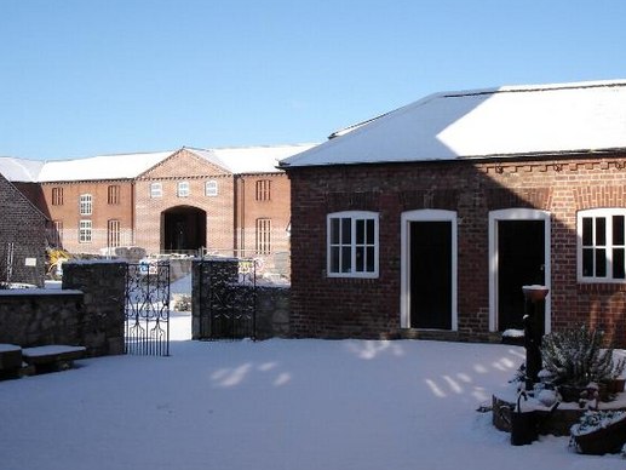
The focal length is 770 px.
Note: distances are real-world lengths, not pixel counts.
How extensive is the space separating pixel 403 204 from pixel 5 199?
28.8 m

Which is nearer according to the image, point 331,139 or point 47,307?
point 47,307

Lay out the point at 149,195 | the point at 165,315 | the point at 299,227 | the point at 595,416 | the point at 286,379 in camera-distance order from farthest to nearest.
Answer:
the point at 149,195 → the point at 165,315 → the point at 299,227 → the point at 286,379 → the point at 595,416

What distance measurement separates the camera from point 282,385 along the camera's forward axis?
10111 mm

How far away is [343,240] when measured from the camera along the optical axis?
49.6ft

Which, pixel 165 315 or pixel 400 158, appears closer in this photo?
pixel 400 158

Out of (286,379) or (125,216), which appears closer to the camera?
(286,379)

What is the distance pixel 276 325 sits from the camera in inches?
619

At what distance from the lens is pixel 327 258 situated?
1518 centimetres

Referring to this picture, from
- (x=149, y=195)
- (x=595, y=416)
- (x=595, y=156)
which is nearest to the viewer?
(x=595, y=416)

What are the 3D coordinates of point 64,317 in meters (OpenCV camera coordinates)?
(-3.96, 1.32, 12.37)

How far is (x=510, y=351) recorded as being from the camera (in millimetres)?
12806

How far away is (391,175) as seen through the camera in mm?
14611

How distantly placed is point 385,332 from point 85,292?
18.3ft

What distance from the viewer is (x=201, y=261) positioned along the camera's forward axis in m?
15.9

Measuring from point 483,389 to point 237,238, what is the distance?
4042cm

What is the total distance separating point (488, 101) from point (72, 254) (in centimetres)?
3770

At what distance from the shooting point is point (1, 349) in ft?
35.4

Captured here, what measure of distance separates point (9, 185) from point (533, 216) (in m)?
31.4

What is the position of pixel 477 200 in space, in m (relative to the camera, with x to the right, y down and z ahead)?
(3.00, -0.63, 13.91)

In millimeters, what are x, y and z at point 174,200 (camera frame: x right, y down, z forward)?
(-9136, -2289, 50915)

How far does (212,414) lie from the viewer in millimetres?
8374

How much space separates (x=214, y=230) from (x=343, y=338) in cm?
3553
